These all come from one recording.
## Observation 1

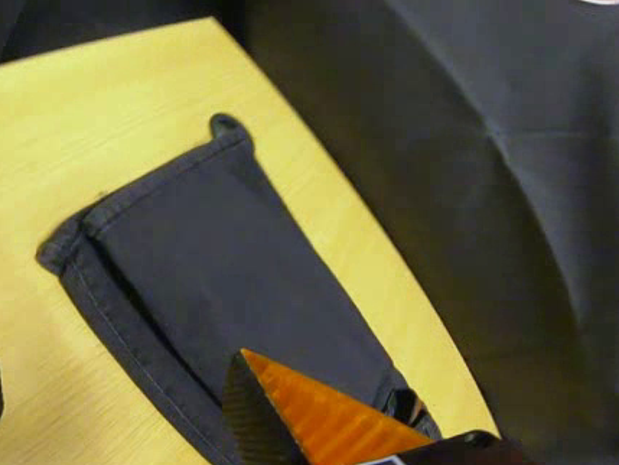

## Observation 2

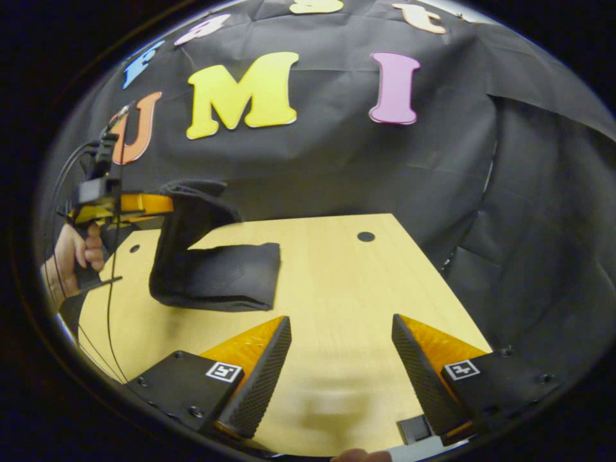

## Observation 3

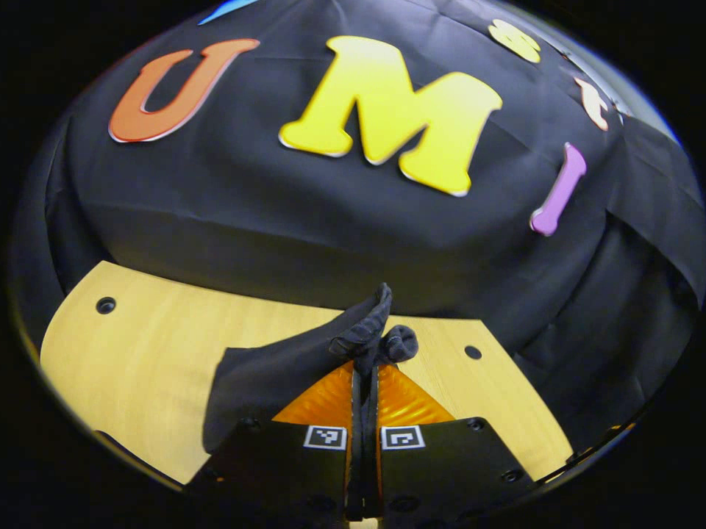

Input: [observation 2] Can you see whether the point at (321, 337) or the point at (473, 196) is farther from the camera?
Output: the point at (473, 196)
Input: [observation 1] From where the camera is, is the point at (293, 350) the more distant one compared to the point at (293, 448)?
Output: yes
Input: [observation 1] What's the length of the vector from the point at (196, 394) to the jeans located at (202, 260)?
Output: 106 millimetres
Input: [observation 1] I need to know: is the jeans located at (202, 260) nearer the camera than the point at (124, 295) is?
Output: no
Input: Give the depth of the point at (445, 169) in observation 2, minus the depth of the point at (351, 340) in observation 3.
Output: 467 millimetres
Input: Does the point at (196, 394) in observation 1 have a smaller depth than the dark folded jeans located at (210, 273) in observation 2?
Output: yes
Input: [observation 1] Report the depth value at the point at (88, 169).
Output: 285 millimetres
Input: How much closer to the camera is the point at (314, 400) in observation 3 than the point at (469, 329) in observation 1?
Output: 545 millimetres
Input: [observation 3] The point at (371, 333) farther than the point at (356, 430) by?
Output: 58 millimetres
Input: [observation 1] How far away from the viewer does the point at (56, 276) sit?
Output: 242 millimetres
